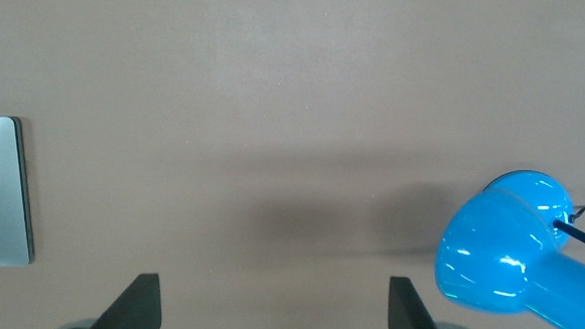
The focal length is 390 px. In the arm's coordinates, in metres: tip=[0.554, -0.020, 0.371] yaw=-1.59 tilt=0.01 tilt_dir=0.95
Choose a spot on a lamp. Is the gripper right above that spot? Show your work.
Lamp: at (499, 263)
Where the gripper would land: (296, 157)
Error right in the picture: about 0.165 m
Error up in the picture: about -0.053 m
Picture right, in the arm's axes = (cos(yaw), sin(yaw)) = (cos(-1.59), sin(-1.59)) = (-0.019, -1.000)
Picture up, in the arm's axes = (-sin(yaw), cos(yaw)) = (1.000, -0.019)
Move = error right * picture right + error up * picture up = 0.165 * (-0.019, -1.000) + (-0.053) * (1.000, -0.019) = (-0.056, -0.164) m
Target = tip + move = (0.554, -0.020) + (-0.056, -0.164) = (0.498, -0.184) m
Length of the move = sqrt((-0.056)^2 + (-0.164)^2) = 0.173 m
Lined up (within 0.02 m)? 0.173 >= 0.02, so no
